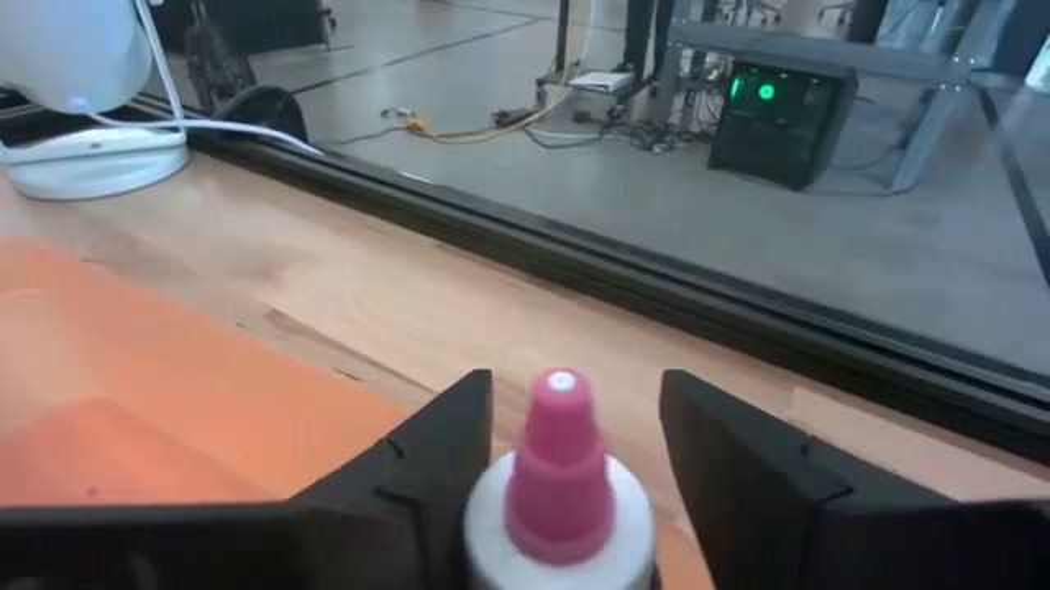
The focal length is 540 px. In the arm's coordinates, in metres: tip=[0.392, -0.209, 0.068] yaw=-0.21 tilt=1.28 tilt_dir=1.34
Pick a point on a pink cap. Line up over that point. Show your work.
Pink cap: at (558, 476)
Going straight down, the gripper lands at: (541, 583)
Error right in the picture ~ -0.007 m, ignoring height (the point only appears right of the landing spot because of the viewpoint)
Error up in the picture ~ -0.037 m, ignoring height (the point only appears above the landing spot because of the viewpoint)
Picture right, in the arm's axes = (cos(yaw), sin(yaw)) = (cos(-0.21), sin(-0.21)) = (0.978, -0.208)
Picture up, in the arm's axes = (-sin(yaw), cos(yaw)) = (0.208, 0.978)
Move = error right * picture right + error up * picture up = -0.007 * (0.978, -0.208) + (-0.037) * (0.208, 0.978) = (-0.015, -0.035) m
Target = tip + move = (0.392, -0.209) + (-0.015, -0.035) = (0.377, -0.244) m
Distance to move = sqrt((-0.015)**2 + (-0.035)**2) = 0.038 m
Lined up before the move (within 0.02 m)? 0.038 >= 0.02, so no
